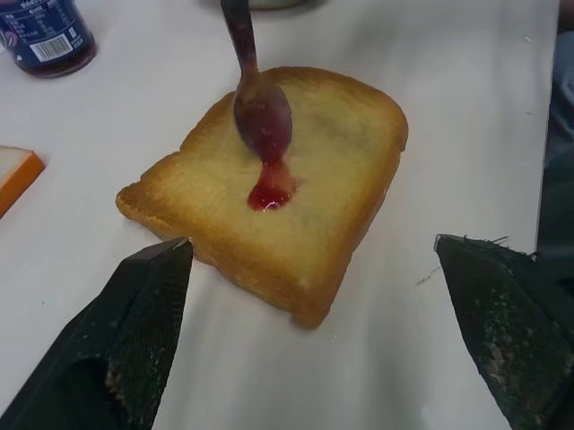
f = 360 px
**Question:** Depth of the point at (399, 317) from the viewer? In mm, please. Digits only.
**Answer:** 152

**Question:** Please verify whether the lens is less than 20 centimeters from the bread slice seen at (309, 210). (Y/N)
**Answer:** Y

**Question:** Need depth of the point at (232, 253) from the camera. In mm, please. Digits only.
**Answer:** 152

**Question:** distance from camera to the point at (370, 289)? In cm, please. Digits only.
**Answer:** 15.9

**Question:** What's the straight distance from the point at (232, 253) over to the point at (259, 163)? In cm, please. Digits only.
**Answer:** 5.1

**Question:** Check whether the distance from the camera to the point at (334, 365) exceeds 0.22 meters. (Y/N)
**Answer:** N

